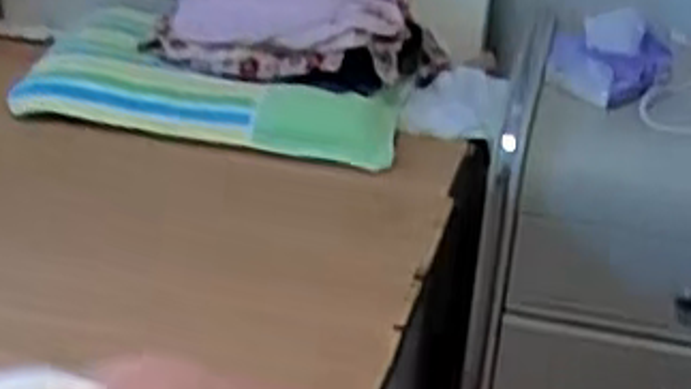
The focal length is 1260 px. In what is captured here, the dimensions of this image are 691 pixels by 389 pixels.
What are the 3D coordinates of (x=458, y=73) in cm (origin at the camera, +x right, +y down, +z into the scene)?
(14.9, -16.0, 167.3)

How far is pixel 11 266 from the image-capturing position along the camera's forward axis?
1529 millimetres

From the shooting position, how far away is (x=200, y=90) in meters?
1.520

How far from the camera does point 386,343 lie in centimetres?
117.6

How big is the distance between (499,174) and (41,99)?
56.8cm

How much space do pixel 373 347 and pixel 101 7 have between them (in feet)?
2.538

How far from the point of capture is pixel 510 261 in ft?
5.566

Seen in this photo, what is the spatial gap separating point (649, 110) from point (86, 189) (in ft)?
2.322

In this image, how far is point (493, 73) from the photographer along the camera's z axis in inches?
65.27

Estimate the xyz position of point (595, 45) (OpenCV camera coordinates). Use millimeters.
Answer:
(325, -193, 1655)

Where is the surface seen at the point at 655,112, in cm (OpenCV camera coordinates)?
(38.4, -10.2, 158.1)

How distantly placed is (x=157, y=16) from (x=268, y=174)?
0.327 meters

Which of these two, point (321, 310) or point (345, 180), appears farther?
point (345, 180)

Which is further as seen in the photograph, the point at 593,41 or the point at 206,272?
the point at 593,41

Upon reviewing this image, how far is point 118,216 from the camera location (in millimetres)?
1546

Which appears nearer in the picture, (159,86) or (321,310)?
(321,310)

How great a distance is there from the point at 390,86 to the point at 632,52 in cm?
37.4

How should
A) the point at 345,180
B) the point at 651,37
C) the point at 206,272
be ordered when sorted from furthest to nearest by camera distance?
the point at 651,37 → the point at 345,180 → the point at 206,272

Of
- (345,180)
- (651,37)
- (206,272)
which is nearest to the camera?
(206,272)

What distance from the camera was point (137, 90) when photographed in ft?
4.944

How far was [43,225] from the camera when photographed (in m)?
1.597

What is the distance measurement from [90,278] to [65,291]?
0.037 meters

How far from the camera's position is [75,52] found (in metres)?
1.573
